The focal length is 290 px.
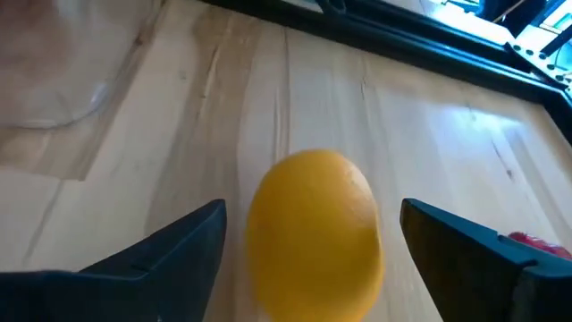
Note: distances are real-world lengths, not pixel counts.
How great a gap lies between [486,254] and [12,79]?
0.22 metres

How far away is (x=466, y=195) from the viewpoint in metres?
0.21

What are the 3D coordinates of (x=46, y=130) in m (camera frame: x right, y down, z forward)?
(-0.120, -0.016, 0.140)

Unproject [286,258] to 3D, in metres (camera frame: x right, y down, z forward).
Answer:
(-0.002, 0.033, 0.100)

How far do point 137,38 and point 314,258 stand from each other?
185 millimetres

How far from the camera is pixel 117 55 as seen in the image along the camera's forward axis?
0.586 feet

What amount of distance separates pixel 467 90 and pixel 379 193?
0.19m

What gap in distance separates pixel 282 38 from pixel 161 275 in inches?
8.74

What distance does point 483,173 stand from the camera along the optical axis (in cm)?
22.5

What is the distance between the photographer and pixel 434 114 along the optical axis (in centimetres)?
24.9

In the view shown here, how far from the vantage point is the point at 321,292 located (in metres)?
0.10

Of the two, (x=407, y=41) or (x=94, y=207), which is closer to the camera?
(x=94, y=207)

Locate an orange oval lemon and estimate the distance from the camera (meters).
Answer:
[315, 227], 0.101 meters

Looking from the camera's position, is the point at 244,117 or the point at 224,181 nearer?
the point at 224,181

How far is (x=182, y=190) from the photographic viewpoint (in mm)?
144

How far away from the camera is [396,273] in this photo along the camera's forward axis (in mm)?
156

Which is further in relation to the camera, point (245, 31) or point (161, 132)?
point (245, 31)

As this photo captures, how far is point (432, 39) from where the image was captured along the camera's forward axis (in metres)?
0.31
